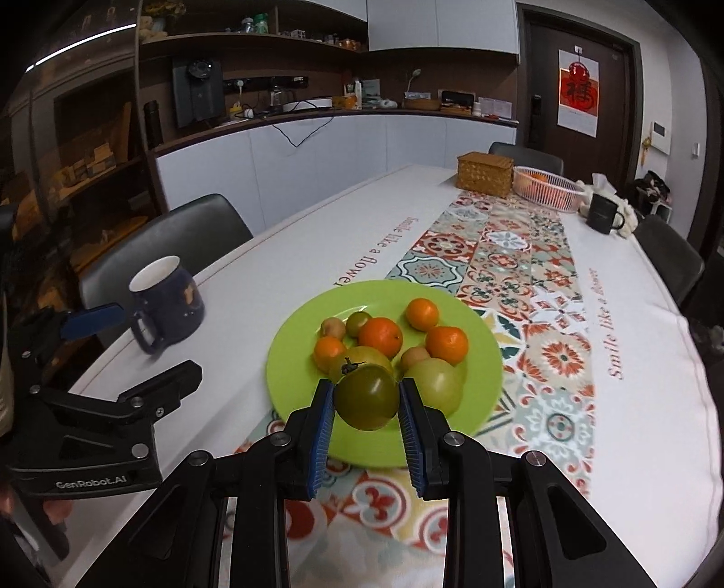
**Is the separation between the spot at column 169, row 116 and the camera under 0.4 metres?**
No.

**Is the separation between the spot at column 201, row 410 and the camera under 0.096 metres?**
No.

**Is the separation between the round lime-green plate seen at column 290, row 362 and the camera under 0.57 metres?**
Yes.

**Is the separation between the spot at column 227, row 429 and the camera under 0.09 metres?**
No.

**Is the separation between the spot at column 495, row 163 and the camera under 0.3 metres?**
No.

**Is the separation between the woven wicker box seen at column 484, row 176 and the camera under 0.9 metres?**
Yes.

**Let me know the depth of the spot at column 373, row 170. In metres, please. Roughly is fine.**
1.67 metres.

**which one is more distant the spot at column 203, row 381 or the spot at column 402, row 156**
The spot at column 402, row 156.

